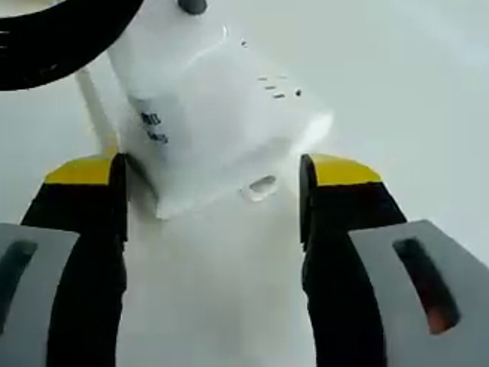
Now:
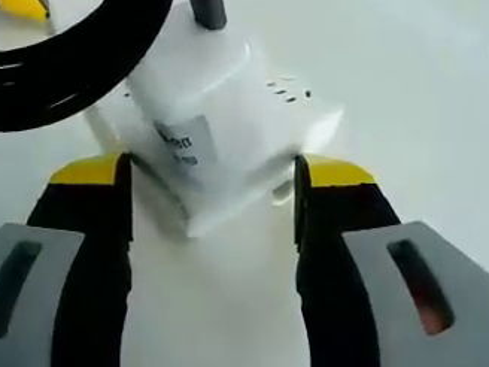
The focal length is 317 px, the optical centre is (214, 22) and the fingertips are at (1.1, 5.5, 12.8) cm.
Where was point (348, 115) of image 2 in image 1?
[339, 117]
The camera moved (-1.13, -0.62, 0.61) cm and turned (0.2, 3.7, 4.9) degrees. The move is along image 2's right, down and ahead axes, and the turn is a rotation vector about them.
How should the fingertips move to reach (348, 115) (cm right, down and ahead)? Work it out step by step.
Same point in image 1: (339, 117)
Lens distortion: noticeable, but triangulation still works here
With the camera's turn undone = (339, 117) rotated by (-0.2, -3.7, -4.9) degrees = (323, 106)
Parallax in x = 323 - 348 = -25 px
Pixels from centre = 323 - 214 = 109 px
Depth = (focal length × move right - pixels from centre × move ahead) / parallax = (317 × (-1.13) - 109 × 0.61) / (-25) = (-358.21 - 66.49) / (-25) = -424.7 / (-25) = 17.0 cm
Right of the camera ≈ 7.9 cm
Down from the camera ≈ 5.5 cm
From the fingertips = (right, down, depth) - fingertips = (7.9, 5.5, 17.0) - (1.1, 5.5, 12.8) = (6.8, 0.0, 4.2) cm
Is that point where the fingertips would close? no
